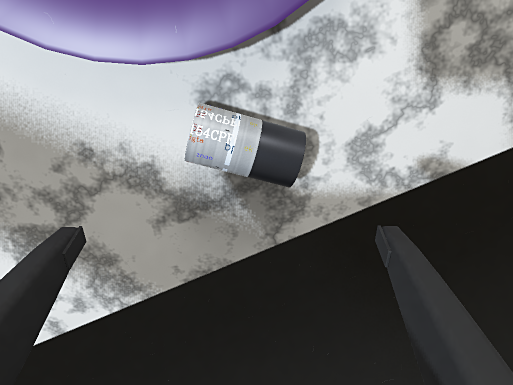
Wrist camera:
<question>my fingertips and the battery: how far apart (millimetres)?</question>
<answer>84</answer>
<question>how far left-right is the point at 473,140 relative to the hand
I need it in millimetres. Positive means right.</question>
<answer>+140</answer>
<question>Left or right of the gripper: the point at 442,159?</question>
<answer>right</answer>
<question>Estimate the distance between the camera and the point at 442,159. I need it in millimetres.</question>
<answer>258</answer>
